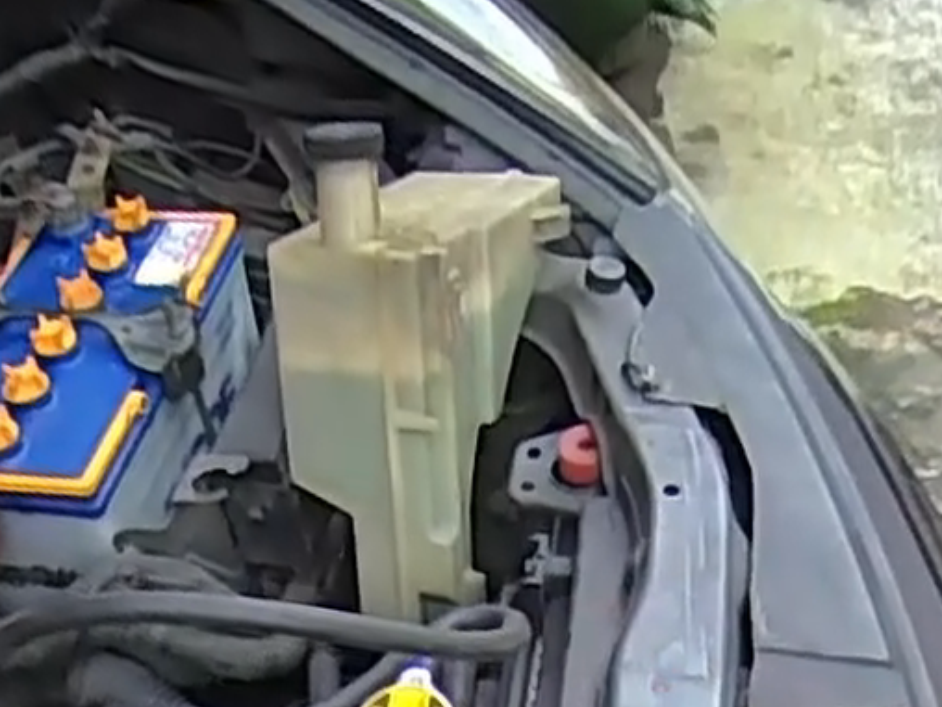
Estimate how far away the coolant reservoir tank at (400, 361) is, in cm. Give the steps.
Edge pixels: (472, 172), (370, 614)
Actual size ≈ 24.3 cm
Size in pixels = √((472 - 370)² + (614 - 172)²) = 454 px
Focal length ≈ 1430 px
Distance = focal length · actual size / size in pixels = 1430 · 24.3 / 454 = 76.5 cm
